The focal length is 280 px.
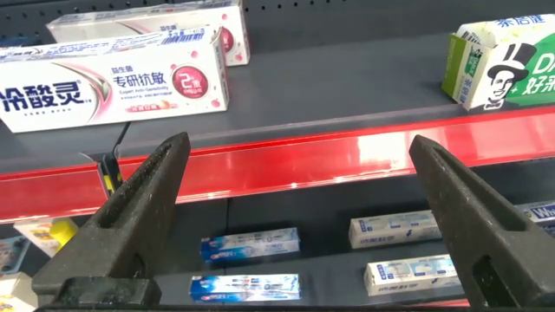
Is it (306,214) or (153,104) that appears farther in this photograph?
(306,214)

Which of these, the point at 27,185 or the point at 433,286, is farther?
the point at 433,286

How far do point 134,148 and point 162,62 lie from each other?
0.069m

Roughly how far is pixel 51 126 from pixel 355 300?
516mm

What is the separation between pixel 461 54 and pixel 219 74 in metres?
0.185

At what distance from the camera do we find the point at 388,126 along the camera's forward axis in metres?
0.218

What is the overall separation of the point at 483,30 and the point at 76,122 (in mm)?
325

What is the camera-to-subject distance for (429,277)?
0.486m

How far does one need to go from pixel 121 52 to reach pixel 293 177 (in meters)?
0.161

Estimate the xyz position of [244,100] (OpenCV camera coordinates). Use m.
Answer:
(-0.032, -0.052, 0.254)

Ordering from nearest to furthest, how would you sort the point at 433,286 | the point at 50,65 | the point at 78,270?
the point at 78,270 < the point at 50,65 < the point at 433,286

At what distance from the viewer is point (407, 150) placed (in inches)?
8.79

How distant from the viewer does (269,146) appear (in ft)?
0.707

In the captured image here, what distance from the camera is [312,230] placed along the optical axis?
609 mm

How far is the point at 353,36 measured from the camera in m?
0.348

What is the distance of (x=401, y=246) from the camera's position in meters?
0.573

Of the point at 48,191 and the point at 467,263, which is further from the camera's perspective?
the point at 48,191

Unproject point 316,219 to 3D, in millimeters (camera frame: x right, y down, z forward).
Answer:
(81, 135, 629)

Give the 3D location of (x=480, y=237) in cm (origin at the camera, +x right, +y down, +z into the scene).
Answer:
(5.9, 2.3, 8.2)

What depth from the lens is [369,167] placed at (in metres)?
0.225

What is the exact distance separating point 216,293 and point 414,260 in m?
0.364

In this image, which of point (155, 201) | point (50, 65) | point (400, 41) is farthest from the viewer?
point (400, 41)

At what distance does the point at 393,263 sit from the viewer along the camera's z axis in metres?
0.507
